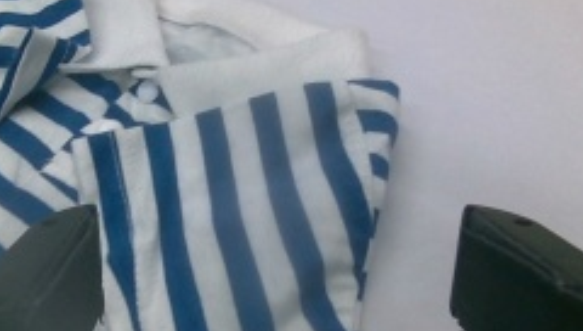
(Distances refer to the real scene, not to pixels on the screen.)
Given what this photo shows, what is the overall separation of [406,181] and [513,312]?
3.99 inches

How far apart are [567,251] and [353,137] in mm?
100

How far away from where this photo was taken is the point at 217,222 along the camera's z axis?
167 millimetres

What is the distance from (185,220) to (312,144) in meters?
0.050

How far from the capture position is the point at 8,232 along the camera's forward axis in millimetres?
162

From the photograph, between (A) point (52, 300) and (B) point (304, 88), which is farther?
(B) point (304, 88)

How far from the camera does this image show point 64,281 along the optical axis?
0.074m

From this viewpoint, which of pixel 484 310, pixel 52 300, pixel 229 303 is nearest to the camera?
pixel 52 300

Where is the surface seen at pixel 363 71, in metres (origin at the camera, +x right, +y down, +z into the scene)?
(0.025, -0.034, 0.199)

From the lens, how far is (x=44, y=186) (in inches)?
6.75

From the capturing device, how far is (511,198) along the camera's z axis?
181mm

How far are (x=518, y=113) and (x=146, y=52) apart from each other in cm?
14.2

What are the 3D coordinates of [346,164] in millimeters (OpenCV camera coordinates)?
(17, 0, 175)

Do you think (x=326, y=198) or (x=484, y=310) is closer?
(x=484, y=310)

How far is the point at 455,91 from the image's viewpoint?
0.214 m

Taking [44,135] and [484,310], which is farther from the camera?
[44,135]

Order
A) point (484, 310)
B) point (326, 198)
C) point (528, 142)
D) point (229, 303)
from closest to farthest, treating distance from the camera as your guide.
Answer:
point (484, 310) < point (229, 303) < point (326, 198) < point (528, 142)

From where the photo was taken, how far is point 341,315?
0.487 ft

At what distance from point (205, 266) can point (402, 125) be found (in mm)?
92

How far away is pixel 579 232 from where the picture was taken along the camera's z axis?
17.3cm

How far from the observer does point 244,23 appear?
0.729ft

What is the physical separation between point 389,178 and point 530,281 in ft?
0.346

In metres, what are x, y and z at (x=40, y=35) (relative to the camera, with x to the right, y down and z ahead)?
(-0.093, -0.048, 0.189)
